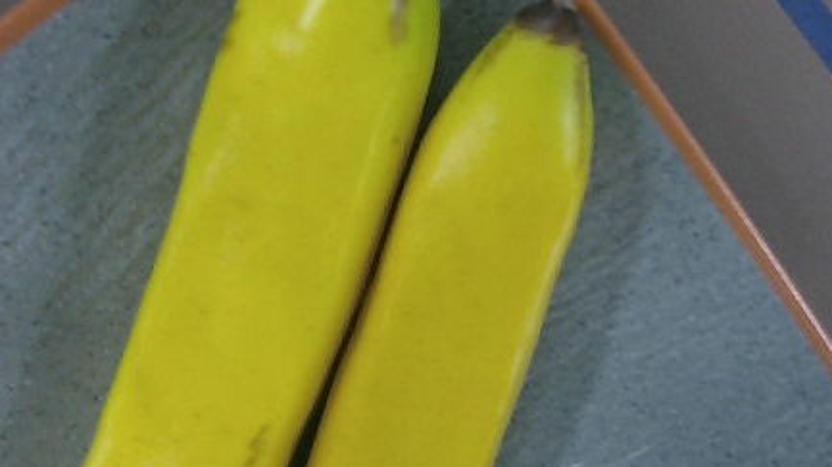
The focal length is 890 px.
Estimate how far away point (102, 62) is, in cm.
16.7
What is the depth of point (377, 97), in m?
0.157
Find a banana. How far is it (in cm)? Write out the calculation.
Position in the image: (300, 145)
Edge pixels: (150, 277), (339, 342)
Size in pixels = sqrt((339 - 150)^2 + (342 - 277)^2) = 200 px
Actual size ≈ 3.6 cm
Distance from the camera = focal length * actual size / size in pixels = 890 * 3.6 / 200 = 16.0 cm
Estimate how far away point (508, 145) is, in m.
0.163
